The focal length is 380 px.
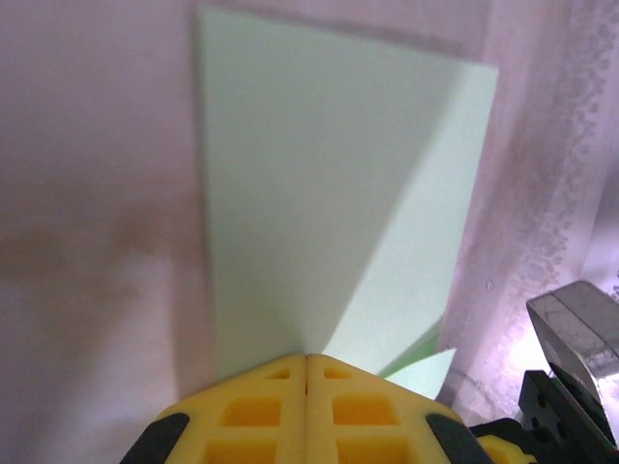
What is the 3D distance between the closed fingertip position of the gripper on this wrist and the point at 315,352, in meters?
0.007

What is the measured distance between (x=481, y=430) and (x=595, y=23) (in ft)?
0.907

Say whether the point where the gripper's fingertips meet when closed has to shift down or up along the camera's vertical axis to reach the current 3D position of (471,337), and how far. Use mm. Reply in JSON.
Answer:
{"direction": "down", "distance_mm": 20}

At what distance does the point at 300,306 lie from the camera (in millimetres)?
91

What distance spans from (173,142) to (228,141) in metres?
0.010

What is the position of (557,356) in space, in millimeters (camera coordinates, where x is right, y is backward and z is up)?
(97, -144, -46)

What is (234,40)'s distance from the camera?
0.064 metres

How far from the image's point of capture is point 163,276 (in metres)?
0.064

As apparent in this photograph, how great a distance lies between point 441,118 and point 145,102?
9.8cm

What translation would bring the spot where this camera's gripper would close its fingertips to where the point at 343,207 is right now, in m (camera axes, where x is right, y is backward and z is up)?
(0.009, -0.001, 0.041)

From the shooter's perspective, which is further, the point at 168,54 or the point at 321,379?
the point at 321,379

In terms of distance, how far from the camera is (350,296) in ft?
0.337

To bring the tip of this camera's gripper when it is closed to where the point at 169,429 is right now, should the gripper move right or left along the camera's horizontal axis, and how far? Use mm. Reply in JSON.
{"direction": "left", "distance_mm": 22}

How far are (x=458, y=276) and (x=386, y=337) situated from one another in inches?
2.49

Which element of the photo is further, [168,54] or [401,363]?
[401,363]

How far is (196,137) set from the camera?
63 millimetres

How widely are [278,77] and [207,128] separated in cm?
1.9

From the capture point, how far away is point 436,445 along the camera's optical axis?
5.6 cm

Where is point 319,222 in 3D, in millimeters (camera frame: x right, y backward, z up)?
(4, -90, 3)

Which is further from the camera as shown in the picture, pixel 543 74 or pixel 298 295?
pixel 543 74

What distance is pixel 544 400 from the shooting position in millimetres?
177

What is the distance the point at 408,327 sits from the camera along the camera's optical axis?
133mm

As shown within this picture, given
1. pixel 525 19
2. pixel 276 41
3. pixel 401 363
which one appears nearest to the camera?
pixel 276 41

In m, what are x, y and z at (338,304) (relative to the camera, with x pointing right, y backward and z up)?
(0.009, -0.100, -0.018)

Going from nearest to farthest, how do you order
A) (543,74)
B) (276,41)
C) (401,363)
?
(276,41) < (401,363) < (543,74)

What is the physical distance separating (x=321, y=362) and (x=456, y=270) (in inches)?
3.99

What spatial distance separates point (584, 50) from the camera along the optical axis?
0.830 feet
